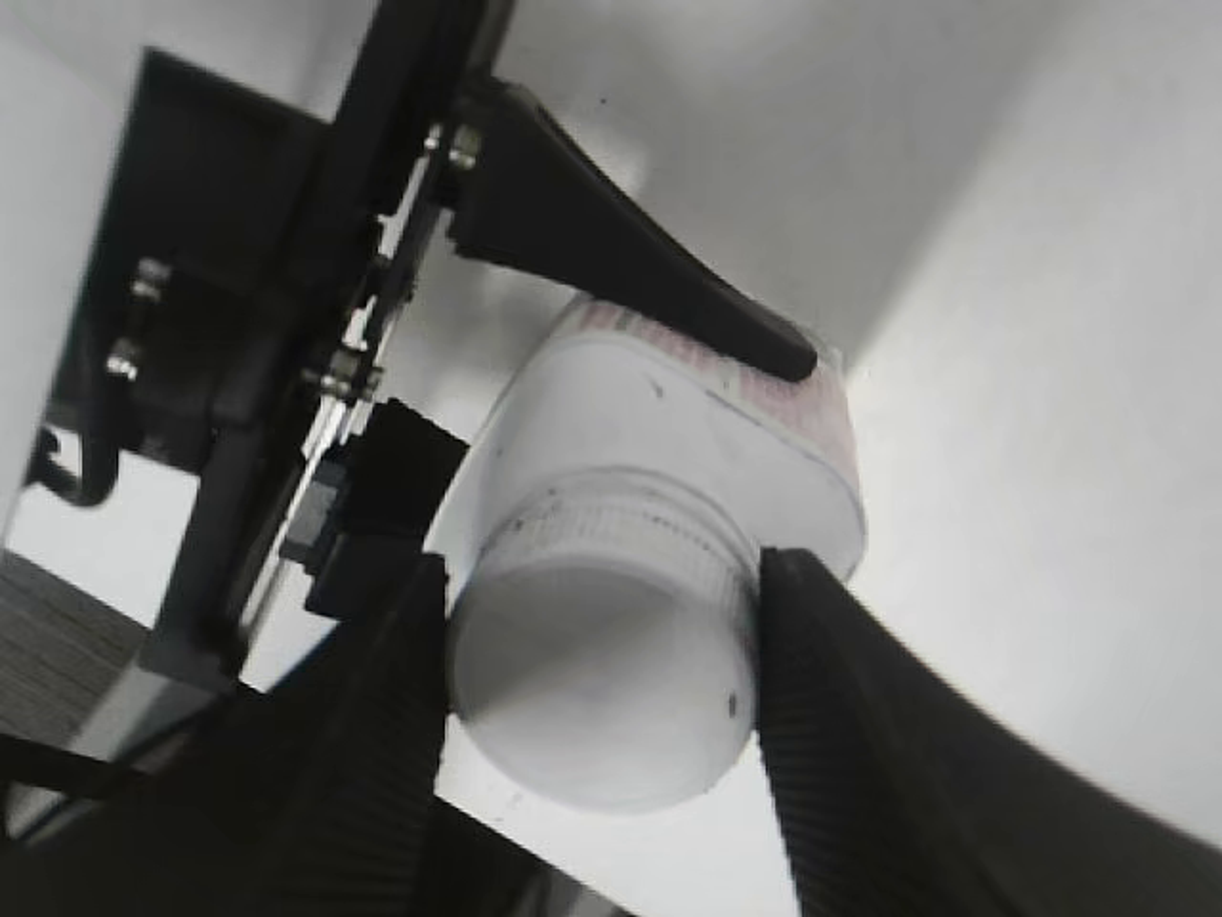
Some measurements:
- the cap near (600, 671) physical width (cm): 3.5
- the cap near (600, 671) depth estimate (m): 0.107
